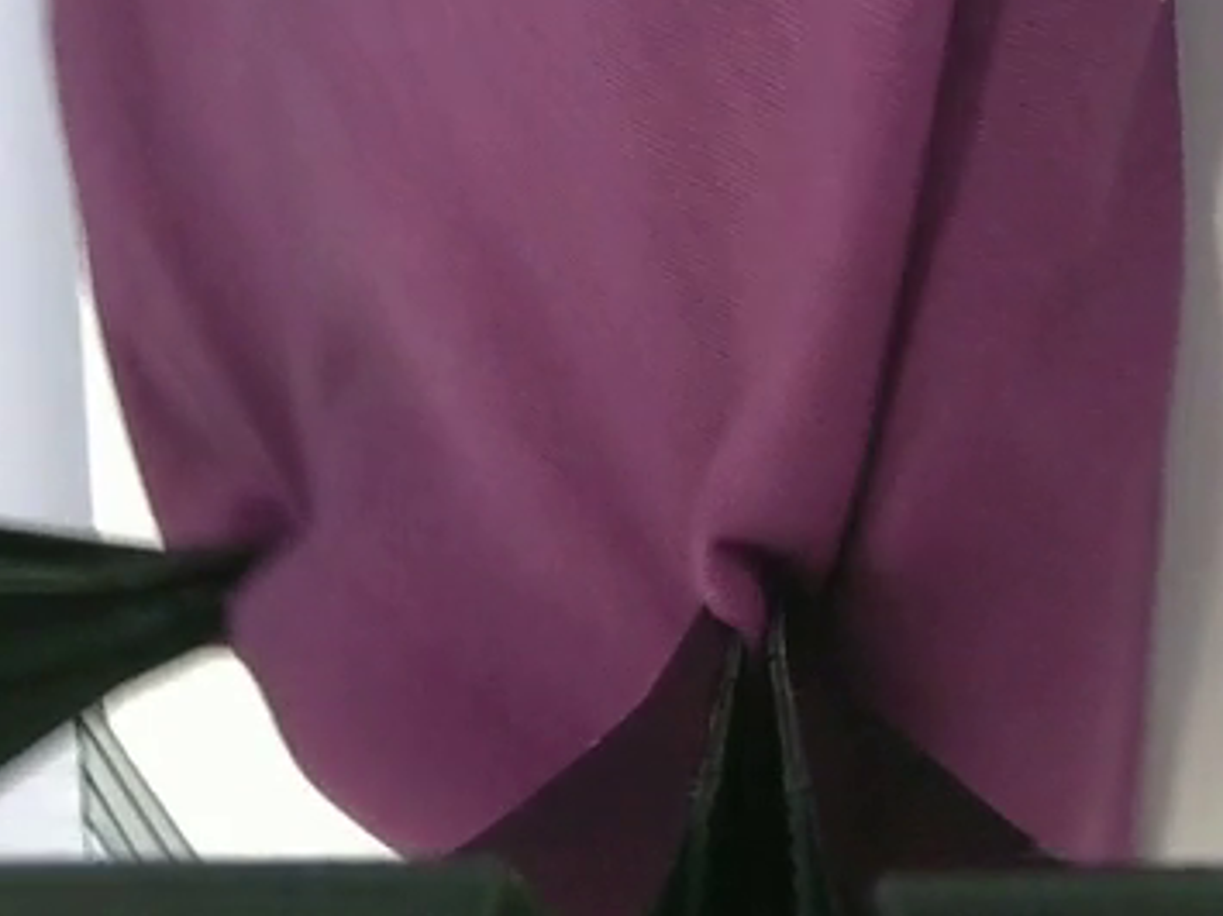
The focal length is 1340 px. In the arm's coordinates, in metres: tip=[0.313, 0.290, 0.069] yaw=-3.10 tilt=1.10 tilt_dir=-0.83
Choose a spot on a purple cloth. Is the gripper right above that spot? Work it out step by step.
Purple cloth: at (621, 56)
Going straight down, the gripper lands at: (1065, 578)
Offset right in the image: about -0.031 m
Offset up in the image: about 0.068 m
Image right, in the arm's axes = (cos(yaw), sin(yaw)) = (cos(-3.10), sin(-3.10)) = (-0.999, -0.042)
Image up, in the arm's axes = (-sin(yaw), cos(yaw)) = (0.042, -0.999)
Move = offset right * image right + offset up * image up = -0.031 * (-0.999, -0.042) + 0.068 * (0.042, -0.999) = (0.034, -0.067) m
Target = tip + move = (0.313, 0.290) + (0.034, -0.067) = (0.347, 0.223) m
Distance to move = sqrt(0.034^2 + (-0.067)^2) = 0.075 m
Lined up (within 0.02 m)? 0.075 >= 0.02, so no
